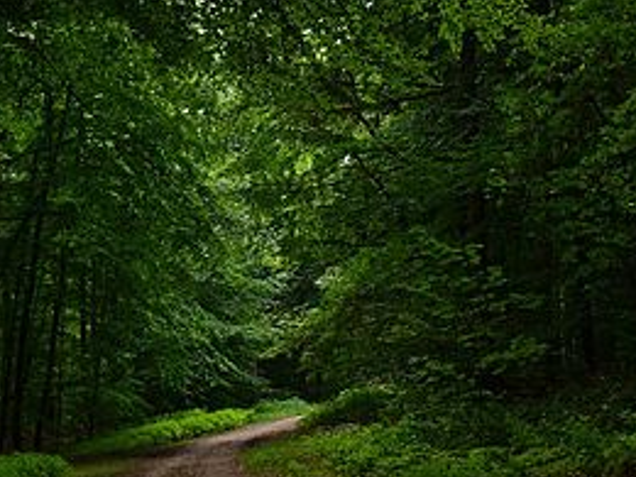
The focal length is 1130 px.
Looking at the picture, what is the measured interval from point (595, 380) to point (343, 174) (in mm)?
6063

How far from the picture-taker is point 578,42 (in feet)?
51.2

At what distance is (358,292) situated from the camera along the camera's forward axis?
68.9ft

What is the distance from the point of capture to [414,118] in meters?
22.2

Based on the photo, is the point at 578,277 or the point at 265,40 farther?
the point at 578,277

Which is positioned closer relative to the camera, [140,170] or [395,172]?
[395,172]

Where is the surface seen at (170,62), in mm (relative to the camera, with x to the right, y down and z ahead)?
(-1721, -2041, 13107)

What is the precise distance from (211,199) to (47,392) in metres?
7.78

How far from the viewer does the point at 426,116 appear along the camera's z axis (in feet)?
71.2

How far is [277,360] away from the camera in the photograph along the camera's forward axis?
192 feet

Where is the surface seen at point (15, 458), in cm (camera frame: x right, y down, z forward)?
(-617, 449, 2279)

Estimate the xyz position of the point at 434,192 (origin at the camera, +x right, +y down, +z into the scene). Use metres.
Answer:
(1.98, -0.79, 19.56)

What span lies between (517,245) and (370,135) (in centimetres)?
385

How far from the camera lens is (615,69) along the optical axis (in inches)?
646

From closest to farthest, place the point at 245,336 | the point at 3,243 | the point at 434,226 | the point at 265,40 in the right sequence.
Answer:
the point at 265,40 → the point at 434,226 → the point at 3,243 → the point at 245,336

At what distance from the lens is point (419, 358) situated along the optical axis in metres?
18.8

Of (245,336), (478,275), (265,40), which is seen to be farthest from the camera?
(245,336)

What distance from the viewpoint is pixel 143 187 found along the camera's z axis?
2484cm

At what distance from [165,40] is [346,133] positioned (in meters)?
9.20

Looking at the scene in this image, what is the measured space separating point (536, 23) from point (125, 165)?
14.3 metres

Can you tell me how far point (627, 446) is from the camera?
1385 centimetres

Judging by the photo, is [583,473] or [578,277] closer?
[583,473]

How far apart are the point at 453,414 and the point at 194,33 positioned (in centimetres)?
809
